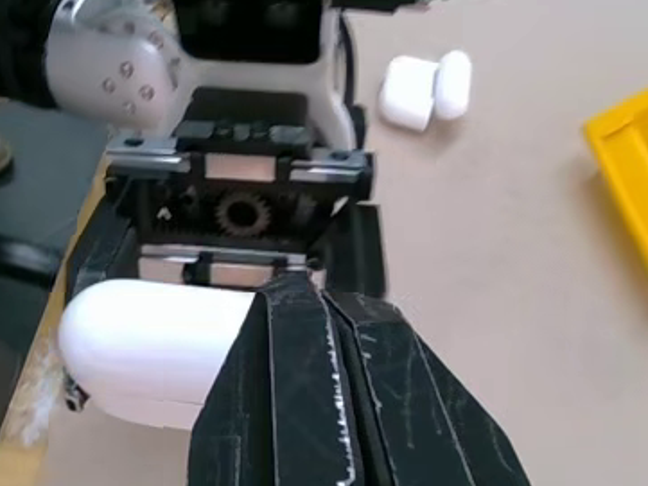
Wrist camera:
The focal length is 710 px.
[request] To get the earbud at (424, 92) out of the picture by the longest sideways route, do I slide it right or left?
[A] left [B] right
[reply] [A] left
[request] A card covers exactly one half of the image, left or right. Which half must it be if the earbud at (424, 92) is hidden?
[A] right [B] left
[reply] [A] right
